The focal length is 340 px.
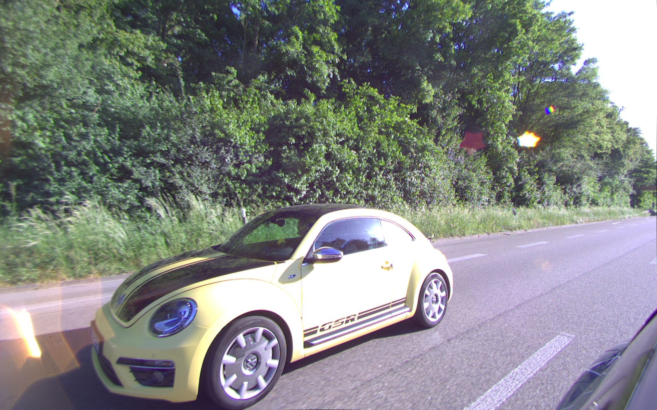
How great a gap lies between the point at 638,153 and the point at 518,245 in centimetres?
6896

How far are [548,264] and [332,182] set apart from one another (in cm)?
769

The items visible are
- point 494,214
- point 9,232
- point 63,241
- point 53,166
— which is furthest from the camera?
point 494,214

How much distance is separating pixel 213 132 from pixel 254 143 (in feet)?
4.80

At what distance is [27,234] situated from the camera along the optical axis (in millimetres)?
6201

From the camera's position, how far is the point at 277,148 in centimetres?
1263

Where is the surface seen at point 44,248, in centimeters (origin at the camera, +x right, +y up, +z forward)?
(-511, -83, 620)

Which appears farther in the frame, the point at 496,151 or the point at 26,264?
the point at 496,151

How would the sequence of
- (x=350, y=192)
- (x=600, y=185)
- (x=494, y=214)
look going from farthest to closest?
(x=600, y=185)
(x=494, y=214)
(x=350, y=192)

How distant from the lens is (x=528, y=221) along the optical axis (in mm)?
21646

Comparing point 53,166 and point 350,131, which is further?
point 350,131

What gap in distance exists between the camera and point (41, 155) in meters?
8.16

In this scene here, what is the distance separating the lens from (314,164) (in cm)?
1254

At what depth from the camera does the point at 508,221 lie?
65.1 feet

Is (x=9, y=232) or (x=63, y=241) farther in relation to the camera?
(x=9, y=232)

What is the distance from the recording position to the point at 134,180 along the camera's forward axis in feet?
31.2

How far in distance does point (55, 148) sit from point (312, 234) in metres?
8.47

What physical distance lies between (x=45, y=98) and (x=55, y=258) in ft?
19.0

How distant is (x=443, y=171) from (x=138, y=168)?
16224 mm

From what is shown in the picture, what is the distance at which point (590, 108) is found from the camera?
34576 millimetres

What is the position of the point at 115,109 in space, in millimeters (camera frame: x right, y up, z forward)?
(-6001, 2553, 9781)

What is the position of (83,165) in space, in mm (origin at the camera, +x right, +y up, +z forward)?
(-6275, 884, 8850)

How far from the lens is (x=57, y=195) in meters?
7.72
